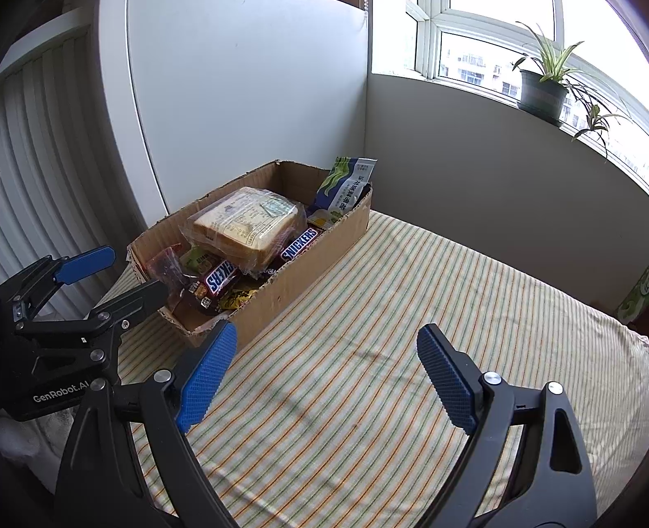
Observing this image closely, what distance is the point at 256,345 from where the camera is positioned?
8.33 inches

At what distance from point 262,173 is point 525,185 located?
65.4 centimetres

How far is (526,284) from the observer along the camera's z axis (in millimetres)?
251

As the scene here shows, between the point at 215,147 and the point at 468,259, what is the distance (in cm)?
39.1

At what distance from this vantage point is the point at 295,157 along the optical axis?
0.498m

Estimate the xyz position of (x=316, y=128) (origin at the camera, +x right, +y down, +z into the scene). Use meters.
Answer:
(-0.017, -0.303, 0.510)

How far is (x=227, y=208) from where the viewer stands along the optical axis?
247 mm

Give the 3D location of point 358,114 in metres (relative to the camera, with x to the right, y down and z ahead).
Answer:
(0.098, -0.423, 0.624)

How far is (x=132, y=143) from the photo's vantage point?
21.1cm

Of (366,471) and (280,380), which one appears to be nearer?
(366,471)

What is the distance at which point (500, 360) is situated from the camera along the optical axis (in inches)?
7.43

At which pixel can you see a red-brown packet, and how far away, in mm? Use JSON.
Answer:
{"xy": [166, 268], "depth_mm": 222}

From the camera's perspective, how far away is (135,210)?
260 millimetres

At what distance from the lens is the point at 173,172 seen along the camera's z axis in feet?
0.947

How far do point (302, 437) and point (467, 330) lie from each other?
0.181m

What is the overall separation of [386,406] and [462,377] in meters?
0.126

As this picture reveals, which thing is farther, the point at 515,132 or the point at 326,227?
the point at 515,132

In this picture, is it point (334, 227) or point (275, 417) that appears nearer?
point (275, 417)
